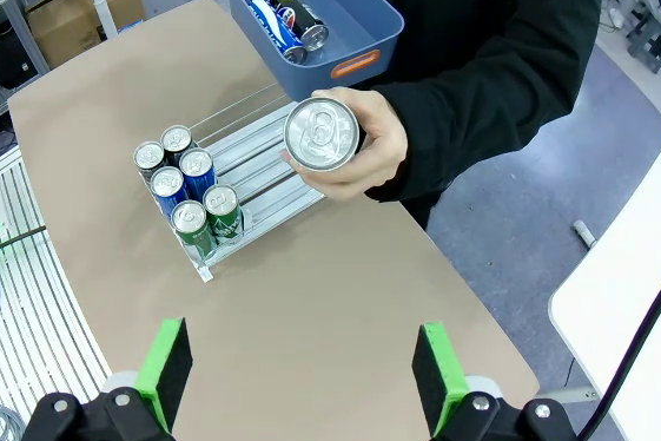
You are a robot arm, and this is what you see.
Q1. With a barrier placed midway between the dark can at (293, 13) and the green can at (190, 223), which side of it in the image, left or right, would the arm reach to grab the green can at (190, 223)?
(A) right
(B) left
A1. (B)

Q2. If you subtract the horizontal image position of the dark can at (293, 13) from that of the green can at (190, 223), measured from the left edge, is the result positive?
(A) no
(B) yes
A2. (A)

